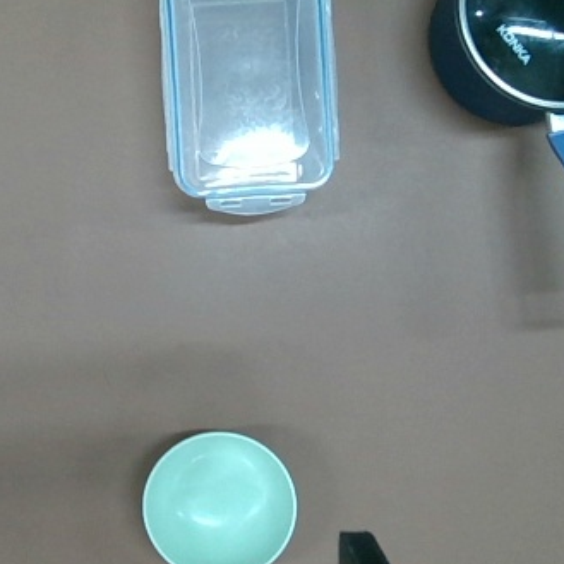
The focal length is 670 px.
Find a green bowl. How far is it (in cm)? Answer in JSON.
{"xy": [222, 491], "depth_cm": 62.0}
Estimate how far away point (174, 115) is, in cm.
54.4
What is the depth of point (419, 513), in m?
0.621
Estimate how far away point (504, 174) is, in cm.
59.7
